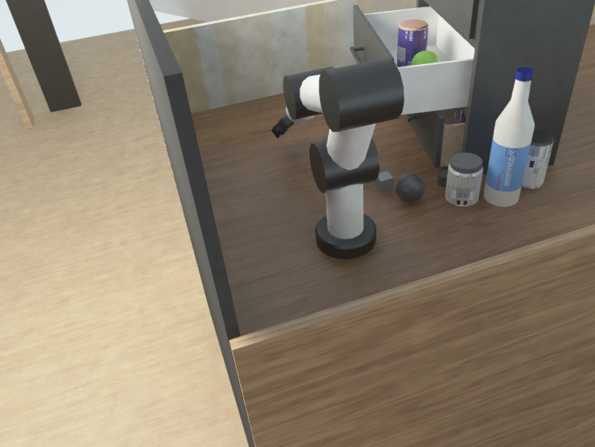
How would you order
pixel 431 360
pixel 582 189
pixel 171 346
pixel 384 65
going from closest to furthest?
pixel 384 65 < pixel 431 360 < pixel 582 189 < pixel 171 346

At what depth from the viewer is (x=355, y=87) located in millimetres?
799

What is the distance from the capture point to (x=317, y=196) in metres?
1.279

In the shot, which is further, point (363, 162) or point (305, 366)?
point (363, 162)

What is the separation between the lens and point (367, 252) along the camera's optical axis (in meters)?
1.098

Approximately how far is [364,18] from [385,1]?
1.355 ft

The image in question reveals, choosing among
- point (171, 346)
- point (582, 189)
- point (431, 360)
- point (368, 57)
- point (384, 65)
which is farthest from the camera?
point (171, 346)

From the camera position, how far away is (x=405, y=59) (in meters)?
1.362

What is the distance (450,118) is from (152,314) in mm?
1423

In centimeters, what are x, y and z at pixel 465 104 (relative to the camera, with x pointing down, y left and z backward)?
(-26.8, -38.1, -120.7)

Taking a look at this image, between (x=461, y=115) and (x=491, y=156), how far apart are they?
0.275 meters

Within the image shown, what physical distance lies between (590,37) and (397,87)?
148.8 centimetres

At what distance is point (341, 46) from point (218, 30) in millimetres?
404

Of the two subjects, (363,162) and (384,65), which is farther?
(363,162)

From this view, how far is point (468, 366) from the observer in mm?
1025

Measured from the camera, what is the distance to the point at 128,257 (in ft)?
8.223

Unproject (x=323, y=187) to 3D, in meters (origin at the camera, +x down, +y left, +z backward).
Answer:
(-0.068, -0.048, -1.007)

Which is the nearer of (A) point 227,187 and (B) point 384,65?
(B) point 384,65

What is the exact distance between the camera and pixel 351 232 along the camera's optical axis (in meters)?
1.083

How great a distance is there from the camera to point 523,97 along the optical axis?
3.459 ft

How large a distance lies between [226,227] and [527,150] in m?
0.669

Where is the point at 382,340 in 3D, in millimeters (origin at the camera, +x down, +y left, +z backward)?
(193, -141, -883)

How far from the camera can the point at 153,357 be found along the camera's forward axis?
2.030 metres
